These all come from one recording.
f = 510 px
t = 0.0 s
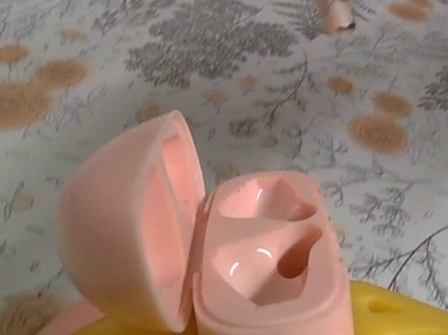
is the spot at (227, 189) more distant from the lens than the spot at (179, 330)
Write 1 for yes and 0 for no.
1
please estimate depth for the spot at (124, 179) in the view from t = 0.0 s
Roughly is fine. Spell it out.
six centimetres
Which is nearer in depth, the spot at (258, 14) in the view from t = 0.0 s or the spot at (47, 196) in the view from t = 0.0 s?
the spot at (47, 196) in the view from t = 0.0 s
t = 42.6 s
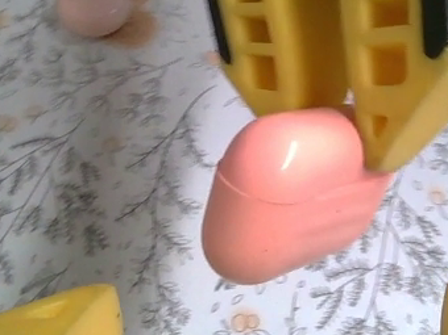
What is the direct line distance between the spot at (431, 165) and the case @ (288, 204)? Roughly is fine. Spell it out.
twenty-four centimetres
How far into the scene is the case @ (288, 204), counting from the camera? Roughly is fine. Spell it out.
eleven centimetres
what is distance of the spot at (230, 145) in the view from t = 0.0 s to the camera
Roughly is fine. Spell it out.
thirty centimetres
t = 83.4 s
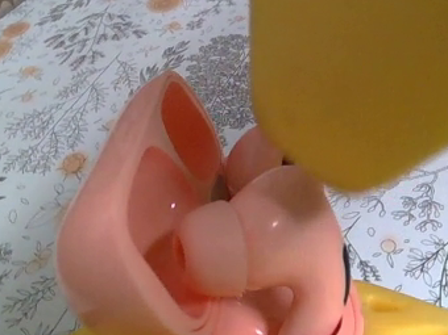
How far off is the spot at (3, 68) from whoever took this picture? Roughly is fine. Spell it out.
fifty centimetres
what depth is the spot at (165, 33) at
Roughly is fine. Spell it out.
fifty centimetres
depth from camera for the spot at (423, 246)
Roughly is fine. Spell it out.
thirty centimetres
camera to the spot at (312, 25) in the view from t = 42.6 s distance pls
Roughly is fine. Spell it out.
fourteen centimetres
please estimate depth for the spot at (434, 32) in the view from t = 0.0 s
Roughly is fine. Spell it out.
forty-five centimetres
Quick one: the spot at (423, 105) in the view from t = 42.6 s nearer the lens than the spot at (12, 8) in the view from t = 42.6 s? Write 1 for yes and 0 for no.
1
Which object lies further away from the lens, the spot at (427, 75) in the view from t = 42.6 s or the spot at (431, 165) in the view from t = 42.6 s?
the spot at (431, 165) in the view from t = 42.6 s
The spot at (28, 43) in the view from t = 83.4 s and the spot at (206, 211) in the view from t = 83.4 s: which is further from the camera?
the spot at (28, 43) in the view from t = 83.4 s
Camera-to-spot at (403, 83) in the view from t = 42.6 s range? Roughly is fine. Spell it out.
eleven centimetres
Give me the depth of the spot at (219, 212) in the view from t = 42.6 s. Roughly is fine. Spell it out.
twelve centimetres
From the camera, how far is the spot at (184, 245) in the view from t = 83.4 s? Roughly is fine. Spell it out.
six centimetres
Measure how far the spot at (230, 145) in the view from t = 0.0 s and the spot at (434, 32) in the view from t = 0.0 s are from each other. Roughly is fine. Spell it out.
twenty-seven centimetres
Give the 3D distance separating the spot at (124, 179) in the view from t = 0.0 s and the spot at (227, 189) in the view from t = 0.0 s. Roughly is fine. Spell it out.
three centimetres
